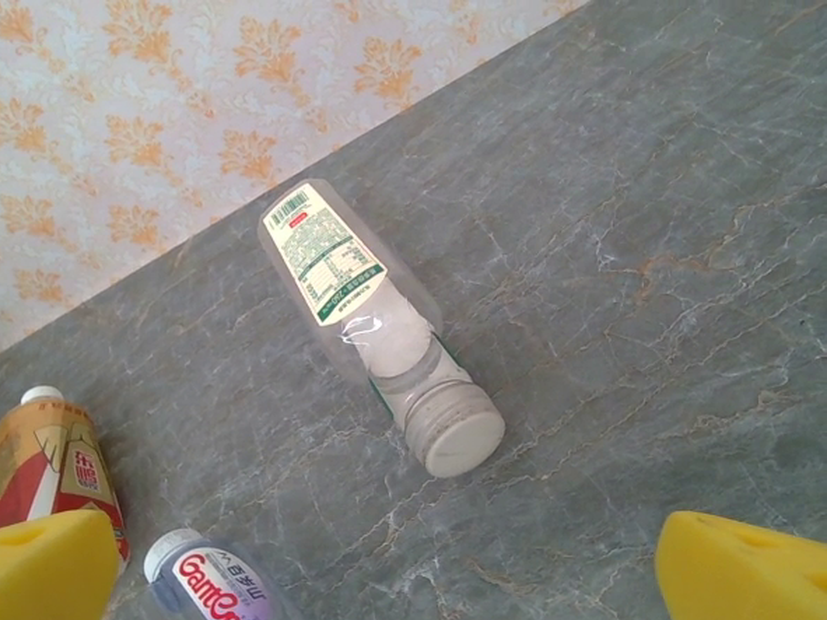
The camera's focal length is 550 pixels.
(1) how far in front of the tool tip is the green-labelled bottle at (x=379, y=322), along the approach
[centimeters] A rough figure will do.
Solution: 16 centimeters
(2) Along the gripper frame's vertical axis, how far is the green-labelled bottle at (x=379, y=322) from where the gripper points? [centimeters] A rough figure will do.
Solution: 4 centimeters down
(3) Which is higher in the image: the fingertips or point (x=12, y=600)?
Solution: the fingertips
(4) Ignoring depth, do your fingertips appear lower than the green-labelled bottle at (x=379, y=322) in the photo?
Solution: yes
